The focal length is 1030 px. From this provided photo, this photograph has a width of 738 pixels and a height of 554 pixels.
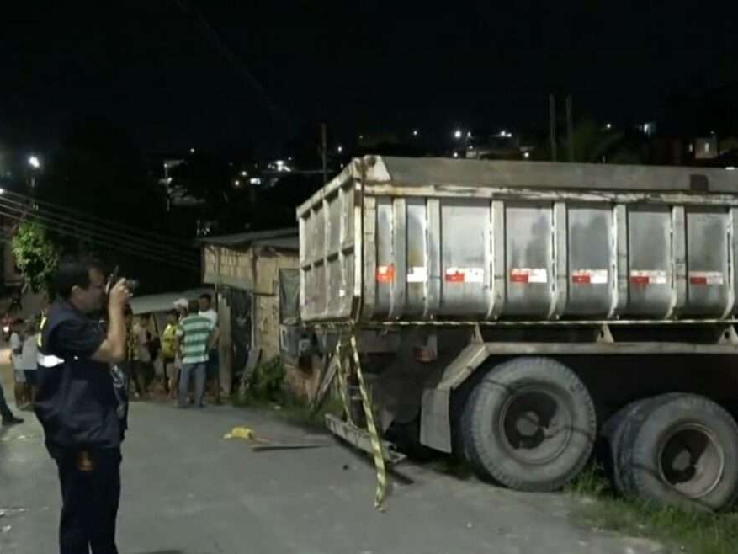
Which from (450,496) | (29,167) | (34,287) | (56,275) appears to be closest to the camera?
(56,275)

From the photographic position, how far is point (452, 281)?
8277 millimetres

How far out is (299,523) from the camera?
277 inches

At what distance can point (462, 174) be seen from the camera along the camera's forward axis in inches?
326

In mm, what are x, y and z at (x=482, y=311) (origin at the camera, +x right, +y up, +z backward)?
(927, -278, -8361)

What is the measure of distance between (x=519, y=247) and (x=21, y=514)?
4.34 meters

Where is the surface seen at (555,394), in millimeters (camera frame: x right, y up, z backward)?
(1529, -961, -8380)

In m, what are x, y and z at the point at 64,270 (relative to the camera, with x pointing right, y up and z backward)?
(-1.54, 0.03, -5.18)

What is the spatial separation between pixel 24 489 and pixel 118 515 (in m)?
1.49

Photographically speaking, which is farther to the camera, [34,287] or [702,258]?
[34,287]

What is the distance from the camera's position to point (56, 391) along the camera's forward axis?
16.4 ft

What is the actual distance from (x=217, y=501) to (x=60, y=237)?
964 inches

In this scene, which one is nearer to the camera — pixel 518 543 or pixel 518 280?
pixel 518 543

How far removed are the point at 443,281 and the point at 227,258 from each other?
43.5ft

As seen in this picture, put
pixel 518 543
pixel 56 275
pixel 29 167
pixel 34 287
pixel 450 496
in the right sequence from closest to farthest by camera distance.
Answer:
pixel 56 275 → pixel 518 543 → pixel 450 496 → pixel 34 287 → pixel 29 167

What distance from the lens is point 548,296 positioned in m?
8.45

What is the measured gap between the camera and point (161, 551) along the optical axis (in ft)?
21.0

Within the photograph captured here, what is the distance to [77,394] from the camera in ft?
16.3

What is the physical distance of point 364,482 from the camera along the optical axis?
8.44 meters

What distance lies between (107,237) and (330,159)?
10.7m

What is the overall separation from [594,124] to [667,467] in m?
16.5

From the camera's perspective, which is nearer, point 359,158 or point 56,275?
point 56,275

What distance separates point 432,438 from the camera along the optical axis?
8.36m
